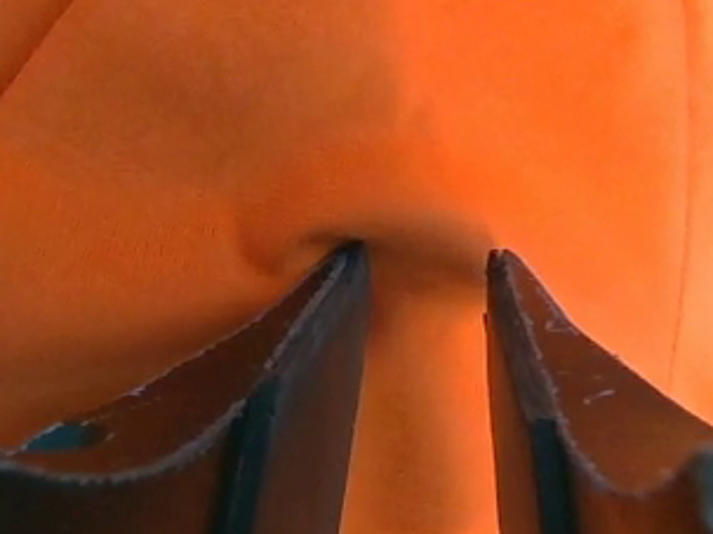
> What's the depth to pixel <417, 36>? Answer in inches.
5.2 in
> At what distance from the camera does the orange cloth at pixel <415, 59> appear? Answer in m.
0.132 m
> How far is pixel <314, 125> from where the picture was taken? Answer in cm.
12.8 cm
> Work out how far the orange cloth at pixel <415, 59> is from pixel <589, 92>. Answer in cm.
3.4 cm
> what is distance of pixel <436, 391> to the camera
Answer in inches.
6.1 in
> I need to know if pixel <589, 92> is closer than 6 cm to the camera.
no
